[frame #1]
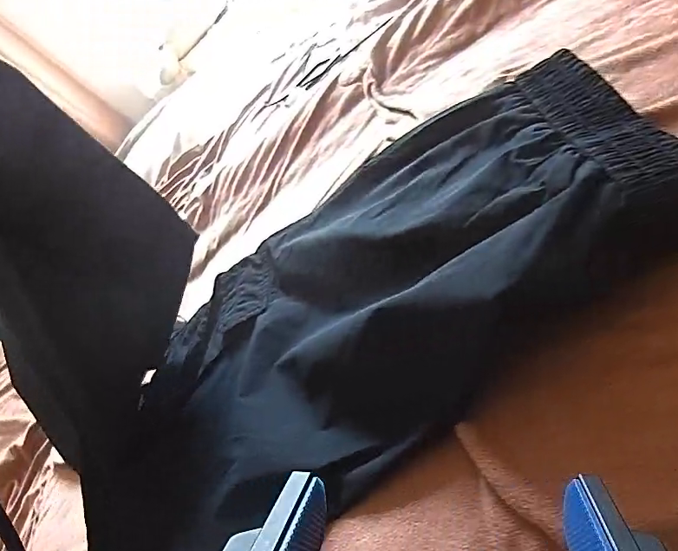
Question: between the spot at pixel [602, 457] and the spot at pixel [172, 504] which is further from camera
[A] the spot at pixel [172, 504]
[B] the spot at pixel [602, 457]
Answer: A

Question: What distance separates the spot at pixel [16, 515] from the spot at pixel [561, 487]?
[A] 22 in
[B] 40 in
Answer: B

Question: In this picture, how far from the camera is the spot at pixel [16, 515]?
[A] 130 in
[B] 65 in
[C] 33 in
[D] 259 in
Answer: C

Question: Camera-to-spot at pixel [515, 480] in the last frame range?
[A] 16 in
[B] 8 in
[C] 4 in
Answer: B

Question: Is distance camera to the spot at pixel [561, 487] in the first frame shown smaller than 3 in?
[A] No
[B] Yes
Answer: A

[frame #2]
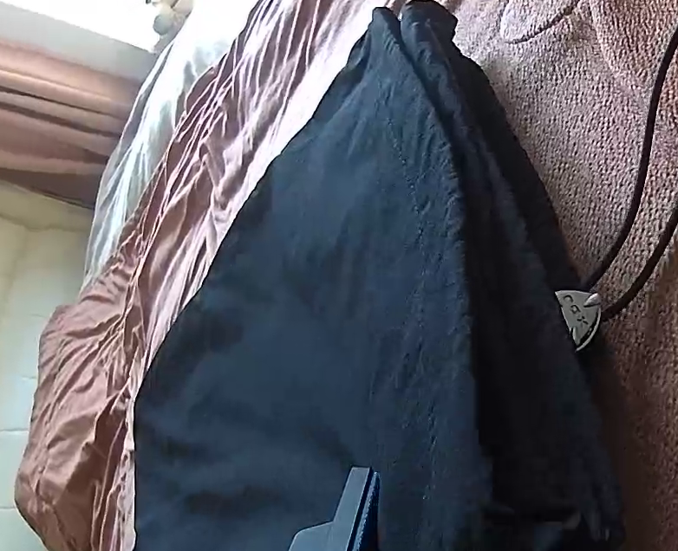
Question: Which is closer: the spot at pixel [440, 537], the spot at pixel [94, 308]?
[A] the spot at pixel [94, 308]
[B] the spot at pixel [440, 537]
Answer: B

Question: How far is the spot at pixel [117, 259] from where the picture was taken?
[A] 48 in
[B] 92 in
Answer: A

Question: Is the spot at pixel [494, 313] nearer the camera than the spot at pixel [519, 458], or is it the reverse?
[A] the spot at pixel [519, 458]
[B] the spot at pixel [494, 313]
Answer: A

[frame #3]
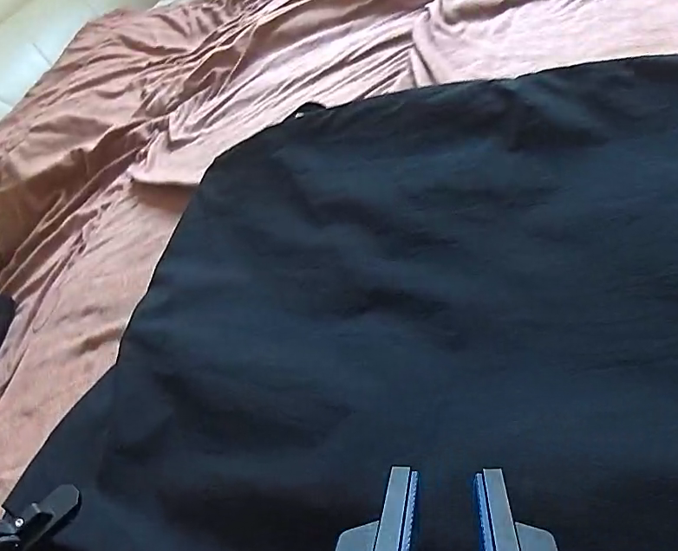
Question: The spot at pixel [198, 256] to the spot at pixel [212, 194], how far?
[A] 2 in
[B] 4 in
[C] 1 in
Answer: A

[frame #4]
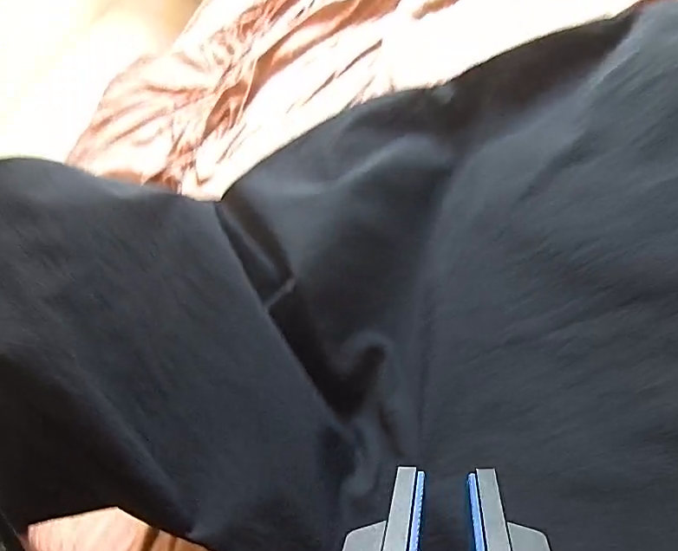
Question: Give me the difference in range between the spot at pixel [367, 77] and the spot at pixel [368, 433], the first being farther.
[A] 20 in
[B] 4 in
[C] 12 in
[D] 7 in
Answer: C

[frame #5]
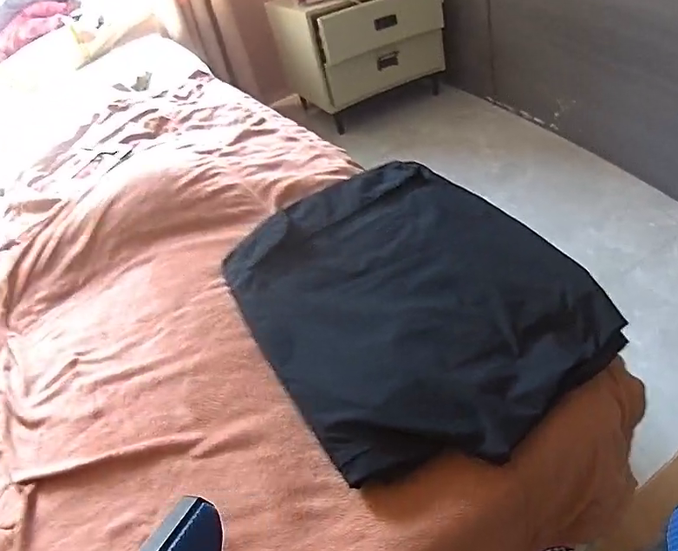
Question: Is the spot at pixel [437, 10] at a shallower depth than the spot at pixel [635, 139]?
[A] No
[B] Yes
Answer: A

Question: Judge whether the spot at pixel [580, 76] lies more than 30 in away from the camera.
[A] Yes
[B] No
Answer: A

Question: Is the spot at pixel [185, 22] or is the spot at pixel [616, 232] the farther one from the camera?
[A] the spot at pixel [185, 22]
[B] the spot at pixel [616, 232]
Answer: A

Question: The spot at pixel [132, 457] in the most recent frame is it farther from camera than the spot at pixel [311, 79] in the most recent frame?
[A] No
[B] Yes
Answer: A

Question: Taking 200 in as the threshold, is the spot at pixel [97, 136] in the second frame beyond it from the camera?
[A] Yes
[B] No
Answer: B

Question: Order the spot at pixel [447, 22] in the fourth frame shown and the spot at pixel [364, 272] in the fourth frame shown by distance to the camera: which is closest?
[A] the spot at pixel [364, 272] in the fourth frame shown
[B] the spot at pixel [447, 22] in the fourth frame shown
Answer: A

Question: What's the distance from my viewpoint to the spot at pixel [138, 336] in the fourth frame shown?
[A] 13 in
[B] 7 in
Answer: B

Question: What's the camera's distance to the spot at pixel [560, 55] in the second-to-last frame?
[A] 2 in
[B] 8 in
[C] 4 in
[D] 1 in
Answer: B

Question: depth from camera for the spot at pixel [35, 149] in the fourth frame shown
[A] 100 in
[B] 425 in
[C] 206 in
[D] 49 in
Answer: D

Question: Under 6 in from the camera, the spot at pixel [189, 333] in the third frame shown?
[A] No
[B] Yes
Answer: A

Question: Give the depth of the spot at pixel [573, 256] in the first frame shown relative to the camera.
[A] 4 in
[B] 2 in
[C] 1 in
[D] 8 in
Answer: D

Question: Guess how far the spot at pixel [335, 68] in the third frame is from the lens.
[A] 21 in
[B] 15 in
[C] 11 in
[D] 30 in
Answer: A

